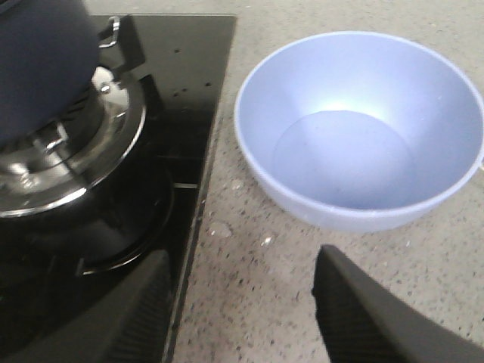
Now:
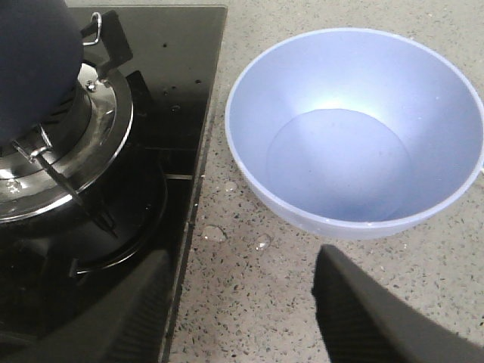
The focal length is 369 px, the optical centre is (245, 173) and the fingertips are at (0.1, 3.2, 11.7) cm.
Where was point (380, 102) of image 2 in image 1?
[383, 103]
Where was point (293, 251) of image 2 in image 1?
[297, 247]
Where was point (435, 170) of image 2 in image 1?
[437, 167]
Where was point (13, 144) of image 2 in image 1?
[30, 137]
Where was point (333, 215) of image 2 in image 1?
[339, 204]
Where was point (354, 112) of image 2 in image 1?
[359, 113]
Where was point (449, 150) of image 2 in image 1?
[450, 148]
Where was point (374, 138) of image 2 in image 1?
[378, 138]
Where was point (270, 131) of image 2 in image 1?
[277, 130]
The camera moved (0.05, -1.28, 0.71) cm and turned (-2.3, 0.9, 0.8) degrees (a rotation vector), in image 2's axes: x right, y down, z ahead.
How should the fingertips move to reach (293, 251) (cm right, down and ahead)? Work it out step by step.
Same point in image 1: (297, 247)
Lens distortion: small
With the camera's turn undone = (297, 247) rotated by (2.3, -0.9, -0.8) degrees = (292, 231)
Shift in y = 231 - 251 = -20 px
Pixels from centre = 231 - 173 = 58 px
Depth = (focal length · move down - pixels from centre · move ahead) / shift = (369 · (-1.28) - 58 · 0.71) / (-20) = (-472.32 - 41.18) / (-20) = -513.5 / (-20) = 25.7 cm
Right of the camera = (x - centre x) · depth / focal length = (293 - 245) · 25.7 / 369 = 3.3 cm
Down from the camera = (y - centre y) · depth / focal length = (251 - 173) · 25.7 / 369 = 5.4 cm
Offset = (right, down, depth) - fingertips = (3.3, 5.4, 25.7) - (0.1, 3.2, 11.7) = (3.2, 2.2, 14.0) cm
Is that point where the fingertips would close? no
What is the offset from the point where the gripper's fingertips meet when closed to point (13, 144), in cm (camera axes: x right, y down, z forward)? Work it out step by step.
Same point in image 1: (30, 137)
Lens distortion: small
With the camera's turn undone = (30, 137) rotated by (2.3, -0.9, -0.8) degrees = (21, 125)
Shift in y = 125 - 144 = -19 px
Pixels from centre = 125 - 173 = -48 px
Depth = (focal length · move down - pixels from centre · move ahead) / shift = (369 · (-1.28) - (-48) · 0.71) / (-19) = (-472.32 - (-34.08)) / (-19) = -438.24 / (-19) = 23.1 cm
Right of the camera ≈ -14.3 cm
Down from the camera ≈ -1.8 cm
Offset = (right, down, depth) - fingertips = (-14.3, -1.8, 23.1) - (0.1, 3.2, 11.7) = (-14.4, -5.0, 11.4) cm
Is that point where the fingertips would close? no
